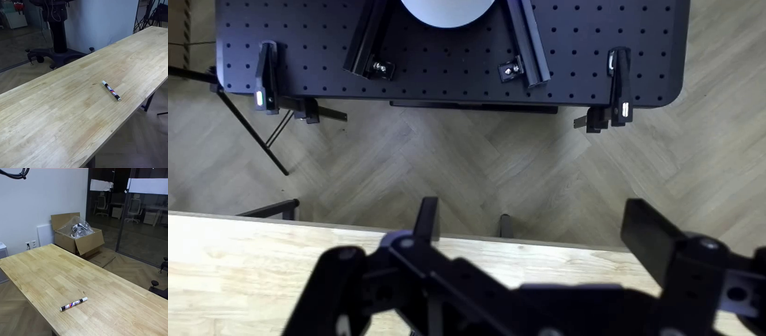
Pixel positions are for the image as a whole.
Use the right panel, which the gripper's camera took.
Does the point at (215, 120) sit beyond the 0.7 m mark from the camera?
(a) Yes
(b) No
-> (a)
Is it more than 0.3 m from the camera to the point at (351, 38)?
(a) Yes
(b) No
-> (a)
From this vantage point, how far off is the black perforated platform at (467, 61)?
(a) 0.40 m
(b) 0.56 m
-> (b)
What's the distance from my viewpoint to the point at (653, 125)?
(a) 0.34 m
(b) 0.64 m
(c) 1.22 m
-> (c)
